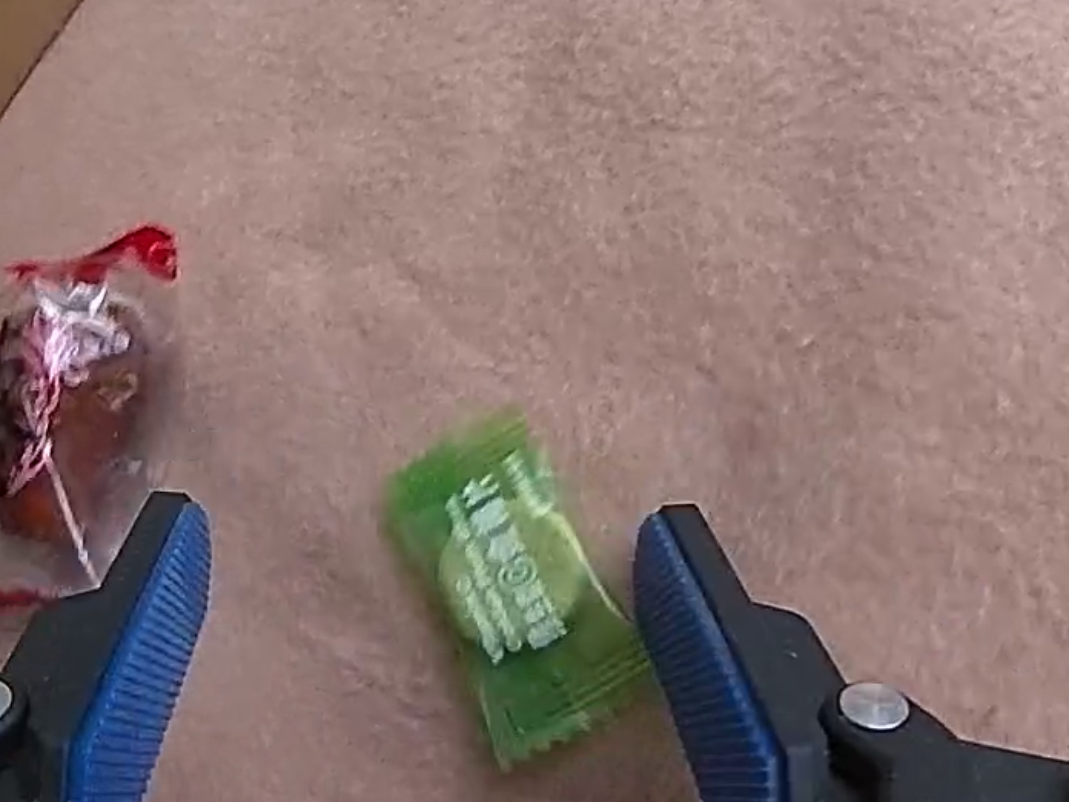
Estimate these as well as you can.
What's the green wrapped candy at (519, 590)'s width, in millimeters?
Roughly 22 mm.
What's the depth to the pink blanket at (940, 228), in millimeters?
Maybe 116 mm.
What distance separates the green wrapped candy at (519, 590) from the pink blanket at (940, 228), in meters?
Estimated: 0.077 m.
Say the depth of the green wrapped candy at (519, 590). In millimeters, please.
Looks like 122 mm.
